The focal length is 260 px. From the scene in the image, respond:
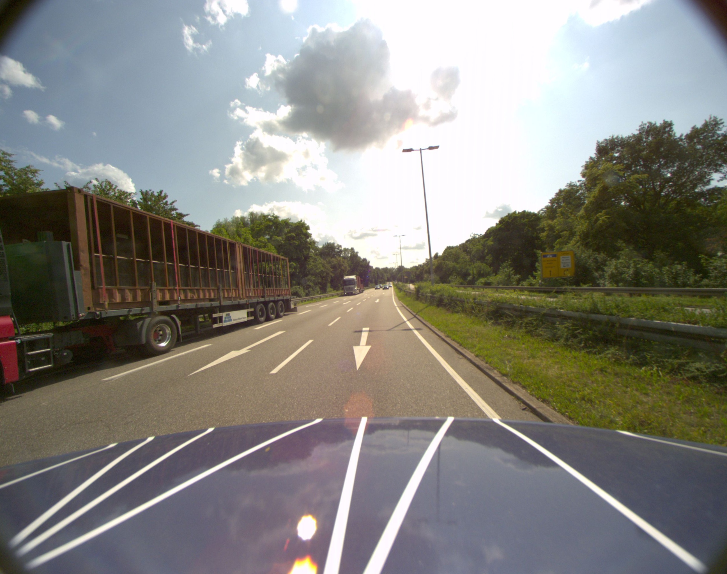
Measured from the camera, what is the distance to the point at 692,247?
22.3 metres

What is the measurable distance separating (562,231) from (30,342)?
5265 cm

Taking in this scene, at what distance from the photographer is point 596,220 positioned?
23.6 m

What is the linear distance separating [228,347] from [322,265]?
4349 centimetres

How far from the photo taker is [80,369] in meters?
6.57

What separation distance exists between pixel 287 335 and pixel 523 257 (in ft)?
202

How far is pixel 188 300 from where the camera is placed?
26.6 ft

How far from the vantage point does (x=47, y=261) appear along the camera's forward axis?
4791mm

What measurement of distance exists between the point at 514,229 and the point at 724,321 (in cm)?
6399

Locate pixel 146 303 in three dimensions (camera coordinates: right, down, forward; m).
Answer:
(-5.70, 0.35, 6.66)

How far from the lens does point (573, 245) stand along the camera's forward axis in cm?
2713

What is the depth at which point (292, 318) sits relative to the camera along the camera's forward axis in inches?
603

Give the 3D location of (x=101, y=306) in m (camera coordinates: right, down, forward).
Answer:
(-5.73, 0.36, 5.55)

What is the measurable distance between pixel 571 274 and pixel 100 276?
28492mm

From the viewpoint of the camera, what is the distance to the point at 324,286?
184 feet

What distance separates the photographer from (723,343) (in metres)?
2.86

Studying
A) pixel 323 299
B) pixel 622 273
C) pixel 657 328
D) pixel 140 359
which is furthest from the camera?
pixel 323 299

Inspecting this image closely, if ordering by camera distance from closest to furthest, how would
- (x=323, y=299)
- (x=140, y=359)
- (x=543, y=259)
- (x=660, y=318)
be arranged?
1. (x=660, y=318)
2. (x=140, y=359)
3. (x=543, y=259)
4. (x=323, y=299)

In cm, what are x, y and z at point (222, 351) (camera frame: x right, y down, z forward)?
(-418, 181, 750)

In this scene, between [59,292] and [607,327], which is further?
[59,292]

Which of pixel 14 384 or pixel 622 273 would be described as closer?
pixel 14 384

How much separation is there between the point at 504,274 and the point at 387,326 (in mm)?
36843

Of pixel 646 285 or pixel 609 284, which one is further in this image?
pixel 609 284
